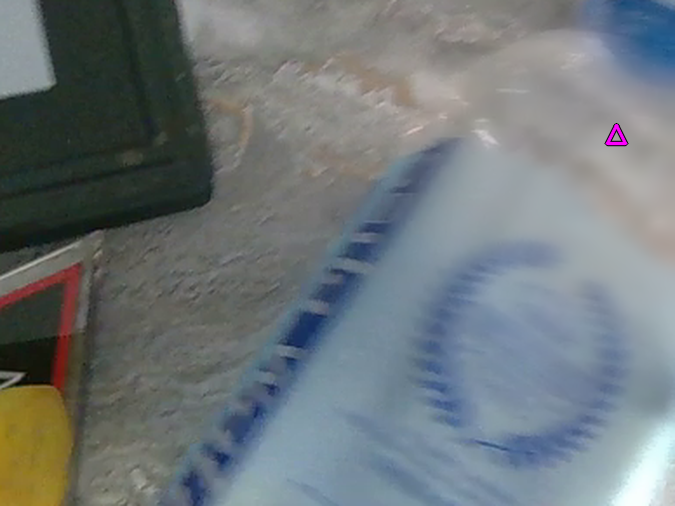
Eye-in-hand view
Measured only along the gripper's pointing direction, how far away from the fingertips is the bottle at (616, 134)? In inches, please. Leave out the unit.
3.2
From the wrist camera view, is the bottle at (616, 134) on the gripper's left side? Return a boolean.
False
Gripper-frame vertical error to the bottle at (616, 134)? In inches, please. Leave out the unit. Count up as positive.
0.4
